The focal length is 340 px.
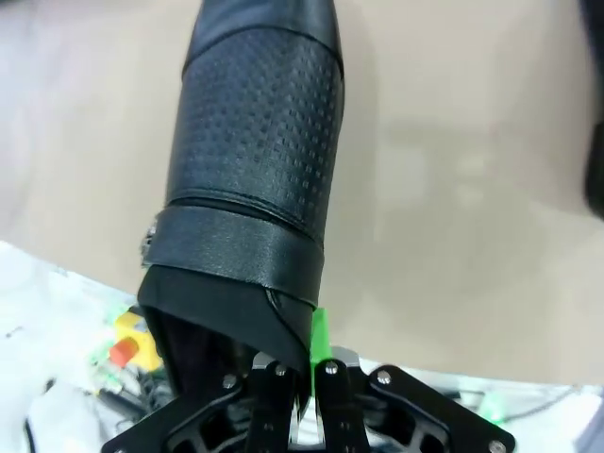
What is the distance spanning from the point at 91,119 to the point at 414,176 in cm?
32.6

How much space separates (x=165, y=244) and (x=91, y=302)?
57.3cm

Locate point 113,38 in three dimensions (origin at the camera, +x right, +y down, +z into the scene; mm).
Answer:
(-194, -202, 277)

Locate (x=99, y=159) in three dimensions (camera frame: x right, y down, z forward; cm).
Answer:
(-21.4, -7.8, 31.5)

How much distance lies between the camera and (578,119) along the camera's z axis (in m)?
0.201

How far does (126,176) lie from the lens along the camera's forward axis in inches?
12.24

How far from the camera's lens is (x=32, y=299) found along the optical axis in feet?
1.627

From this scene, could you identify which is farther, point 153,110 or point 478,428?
point 153,110

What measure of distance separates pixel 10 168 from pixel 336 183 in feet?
1.515

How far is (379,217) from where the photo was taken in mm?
264

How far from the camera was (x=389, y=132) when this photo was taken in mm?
245

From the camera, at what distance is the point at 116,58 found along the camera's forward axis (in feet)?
0.925

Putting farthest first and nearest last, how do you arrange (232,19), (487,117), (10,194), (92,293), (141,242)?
1. (92,293)
2. (10,194)
3. (141,242)
4. (487,117)
5. (232,19)

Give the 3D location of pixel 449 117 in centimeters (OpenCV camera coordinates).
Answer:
(11.1, -8.6, 23.1)

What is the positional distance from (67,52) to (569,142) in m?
0.514

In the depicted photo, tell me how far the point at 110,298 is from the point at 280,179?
21.93 inches

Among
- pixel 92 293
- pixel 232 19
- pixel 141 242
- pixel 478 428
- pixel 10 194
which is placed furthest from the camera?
pixel 92 293

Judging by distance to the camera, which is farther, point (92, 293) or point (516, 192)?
point (92, 293)

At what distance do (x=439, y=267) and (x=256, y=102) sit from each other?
20.9 centimetres

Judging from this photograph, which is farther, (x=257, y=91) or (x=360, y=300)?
(x=360, y=300)

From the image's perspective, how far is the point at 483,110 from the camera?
0.223 m

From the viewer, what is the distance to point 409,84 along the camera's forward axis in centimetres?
23.2

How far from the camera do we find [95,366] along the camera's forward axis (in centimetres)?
50.4
